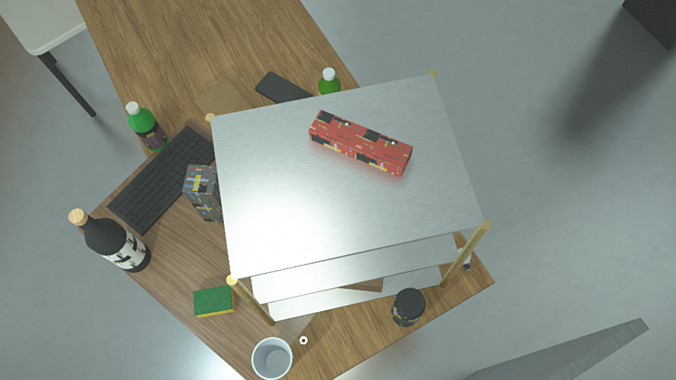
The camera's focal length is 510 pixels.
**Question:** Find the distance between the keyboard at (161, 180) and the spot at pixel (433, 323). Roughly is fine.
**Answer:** About 1.1 m

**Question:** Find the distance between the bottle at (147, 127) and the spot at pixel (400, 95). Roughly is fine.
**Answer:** About 0.7 m

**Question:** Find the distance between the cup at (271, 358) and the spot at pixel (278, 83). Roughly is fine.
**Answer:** About 0.8 m

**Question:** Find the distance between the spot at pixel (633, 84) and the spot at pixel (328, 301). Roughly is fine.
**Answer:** About 1.9 m

